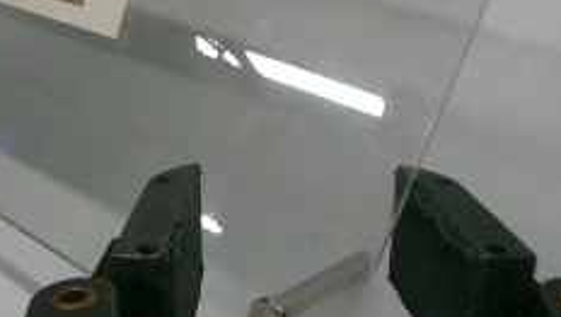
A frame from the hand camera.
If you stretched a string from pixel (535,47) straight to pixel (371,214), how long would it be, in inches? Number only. 4.0
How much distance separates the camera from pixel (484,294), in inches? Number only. 2.9
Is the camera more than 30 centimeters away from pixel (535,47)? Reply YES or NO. NO
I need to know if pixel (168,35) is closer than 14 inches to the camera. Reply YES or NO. YES
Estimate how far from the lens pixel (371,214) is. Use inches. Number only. 6.7
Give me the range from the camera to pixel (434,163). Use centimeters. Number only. 18.1
